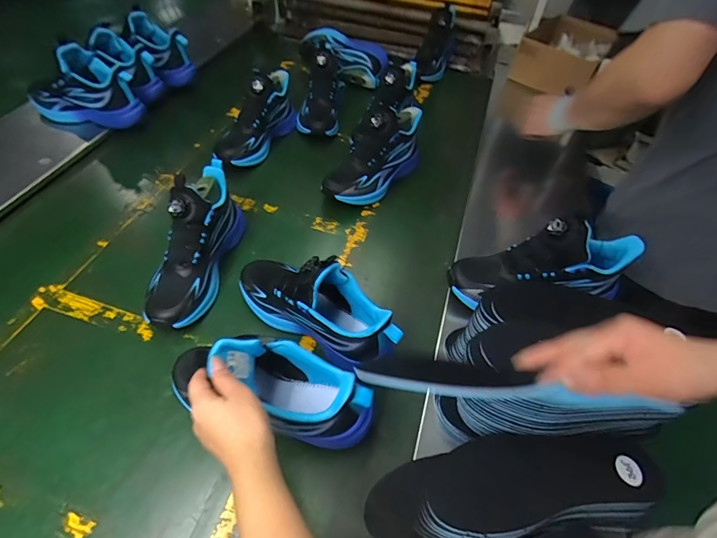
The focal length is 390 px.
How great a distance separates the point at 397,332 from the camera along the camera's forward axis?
47.3 cm

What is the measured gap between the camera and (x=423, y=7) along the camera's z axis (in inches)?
60.70

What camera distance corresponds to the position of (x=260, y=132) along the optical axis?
0.842 metres

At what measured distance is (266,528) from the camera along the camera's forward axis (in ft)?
0.836

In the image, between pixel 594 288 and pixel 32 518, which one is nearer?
pixel 32 518

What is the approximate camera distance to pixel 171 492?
0.447 metres

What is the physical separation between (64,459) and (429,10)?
67.87 inches

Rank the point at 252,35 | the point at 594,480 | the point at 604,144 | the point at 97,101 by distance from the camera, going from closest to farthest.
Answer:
the point at 594,480, the point at 97,101, the point at 604,144, the point at 252,35

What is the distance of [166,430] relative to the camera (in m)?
0.489

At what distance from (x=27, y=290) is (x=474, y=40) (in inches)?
64.45

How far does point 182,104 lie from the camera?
104.1cm

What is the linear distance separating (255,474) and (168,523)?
23.2cm

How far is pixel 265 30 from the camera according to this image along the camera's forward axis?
152.0cm

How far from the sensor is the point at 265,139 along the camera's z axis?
0.855 m

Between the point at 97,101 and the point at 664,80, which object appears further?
the point at 97,101

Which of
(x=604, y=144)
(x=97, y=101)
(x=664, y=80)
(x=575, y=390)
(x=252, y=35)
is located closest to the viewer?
(x=575, y=390)

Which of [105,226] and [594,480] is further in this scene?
[105,226]

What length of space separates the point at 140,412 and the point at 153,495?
10.5 centimetres

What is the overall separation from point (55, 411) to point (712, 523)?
656mm

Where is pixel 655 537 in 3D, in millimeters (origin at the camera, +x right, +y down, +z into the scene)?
(313, 282, 409)

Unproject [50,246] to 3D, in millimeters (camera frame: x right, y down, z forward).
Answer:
(-547, -40, 692)

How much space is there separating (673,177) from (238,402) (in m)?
0.726

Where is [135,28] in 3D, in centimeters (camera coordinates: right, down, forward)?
(-56.8, -61.3, 99.3)
